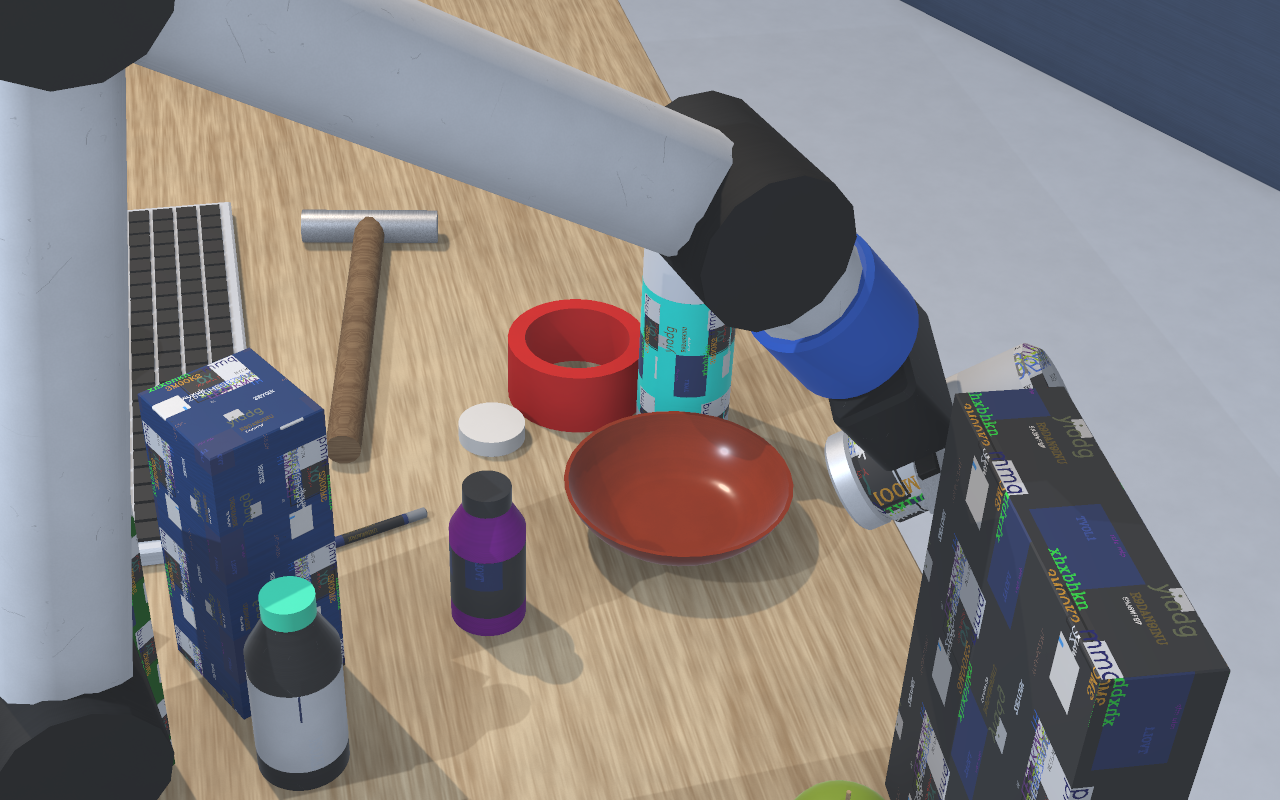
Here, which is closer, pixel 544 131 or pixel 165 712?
pixel 544 131

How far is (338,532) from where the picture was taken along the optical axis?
119.1 cm

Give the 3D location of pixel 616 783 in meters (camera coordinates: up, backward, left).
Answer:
(-0.220, -1.027, 0.013)

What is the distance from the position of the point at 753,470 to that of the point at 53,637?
0.573m

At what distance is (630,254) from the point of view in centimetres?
148.3

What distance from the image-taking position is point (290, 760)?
99.8cm

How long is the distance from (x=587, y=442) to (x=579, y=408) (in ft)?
0.196

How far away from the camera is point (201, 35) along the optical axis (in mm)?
637

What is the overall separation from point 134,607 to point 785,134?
2363 mm

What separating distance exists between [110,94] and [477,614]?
53.2 cm

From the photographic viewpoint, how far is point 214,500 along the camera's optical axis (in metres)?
0.954

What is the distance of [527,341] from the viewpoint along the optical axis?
131.3 cm

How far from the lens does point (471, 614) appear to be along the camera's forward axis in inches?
43.68

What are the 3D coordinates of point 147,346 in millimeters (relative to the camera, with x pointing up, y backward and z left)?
(39, -1323, 363)

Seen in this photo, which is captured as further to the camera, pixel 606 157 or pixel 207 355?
pixel 207 355

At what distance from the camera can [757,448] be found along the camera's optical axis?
123.0 cm
